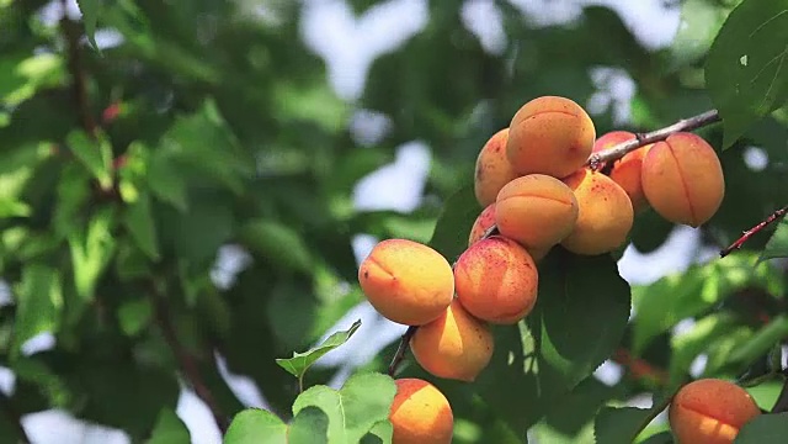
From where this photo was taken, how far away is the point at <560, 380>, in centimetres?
It's roughly 91.1 centimetres from the lens.
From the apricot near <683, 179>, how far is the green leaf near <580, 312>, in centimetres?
That's roughly 8.6 centimetres.
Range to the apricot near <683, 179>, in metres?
Somewhere near 0.880 metres.
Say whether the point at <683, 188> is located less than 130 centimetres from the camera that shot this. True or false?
true
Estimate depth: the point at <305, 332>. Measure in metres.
Maybe 1.317 metres.
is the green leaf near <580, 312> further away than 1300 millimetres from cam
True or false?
false
